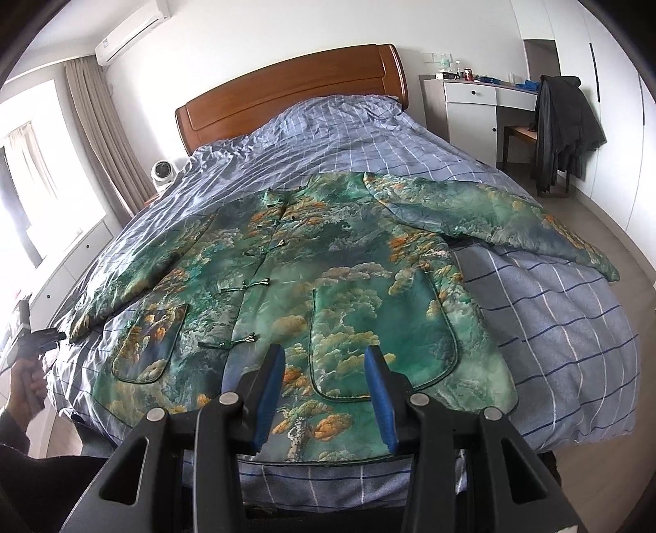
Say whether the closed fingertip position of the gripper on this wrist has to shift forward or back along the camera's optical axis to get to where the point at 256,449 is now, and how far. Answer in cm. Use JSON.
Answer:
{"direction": "back", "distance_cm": 6.8}

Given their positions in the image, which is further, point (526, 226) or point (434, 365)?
point (526, 226)

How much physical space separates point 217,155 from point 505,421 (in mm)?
1780

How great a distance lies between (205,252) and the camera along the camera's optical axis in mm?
465

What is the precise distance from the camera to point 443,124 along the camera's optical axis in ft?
4.389

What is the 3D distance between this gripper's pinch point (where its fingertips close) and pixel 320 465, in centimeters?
11.3

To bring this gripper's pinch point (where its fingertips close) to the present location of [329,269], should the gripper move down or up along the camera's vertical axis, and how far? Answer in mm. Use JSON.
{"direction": "up", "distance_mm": 54}

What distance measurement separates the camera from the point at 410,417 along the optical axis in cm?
6.9

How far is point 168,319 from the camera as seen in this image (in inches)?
12.83

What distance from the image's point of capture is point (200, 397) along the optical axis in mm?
227

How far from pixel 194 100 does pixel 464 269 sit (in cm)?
223.2

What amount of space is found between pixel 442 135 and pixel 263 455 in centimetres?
196.1

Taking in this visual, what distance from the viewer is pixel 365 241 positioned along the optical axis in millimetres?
355

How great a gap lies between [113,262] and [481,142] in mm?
2174

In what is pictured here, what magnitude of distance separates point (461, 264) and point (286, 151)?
1064mm

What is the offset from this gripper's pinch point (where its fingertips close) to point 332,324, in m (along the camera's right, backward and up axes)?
(0.008, -0.119, -0.005)

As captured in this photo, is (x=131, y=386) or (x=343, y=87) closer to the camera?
(x=131, y=386)

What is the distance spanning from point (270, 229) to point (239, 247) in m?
0.072

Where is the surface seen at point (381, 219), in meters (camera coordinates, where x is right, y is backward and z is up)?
(0.093, -0.383, 0.101)

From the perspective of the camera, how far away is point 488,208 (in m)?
0.323

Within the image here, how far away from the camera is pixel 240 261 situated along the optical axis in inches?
15.72

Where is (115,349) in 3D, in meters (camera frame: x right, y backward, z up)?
(-0.348, -0.302, -0.111)

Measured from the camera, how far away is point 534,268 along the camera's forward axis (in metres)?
0.248

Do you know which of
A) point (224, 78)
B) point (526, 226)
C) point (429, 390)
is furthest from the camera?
point (224, 78)

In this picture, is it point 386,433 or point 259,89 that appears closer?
point 386,433

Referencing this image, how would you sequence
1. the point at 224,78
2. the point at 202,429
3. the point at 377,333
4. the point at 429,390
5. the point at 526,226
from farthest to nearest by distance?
the point at 224,78 > the point at 526,226 > the point at 377,333 > the point at 429,390 > the point at 202,429

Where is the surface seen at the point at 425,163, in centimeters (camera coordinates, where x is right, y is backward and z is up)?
(26.4, -55.9, 30.8)
